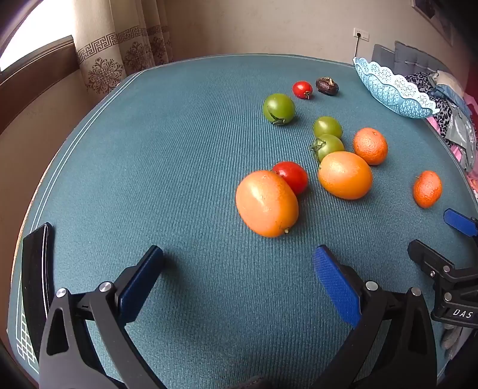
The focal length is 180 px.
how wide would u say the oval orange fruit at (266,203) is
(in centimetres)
About 3.4 cm across.
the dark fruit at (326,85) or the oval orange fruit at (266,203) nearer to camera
The oval orange fruit is the nearer one.
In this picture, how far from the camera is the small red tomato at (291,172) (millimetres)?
The small red tomato at (291,172) sits about 122 mm away.
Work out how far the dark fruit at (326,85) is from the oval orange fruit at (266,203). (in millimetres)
255 mm or so.
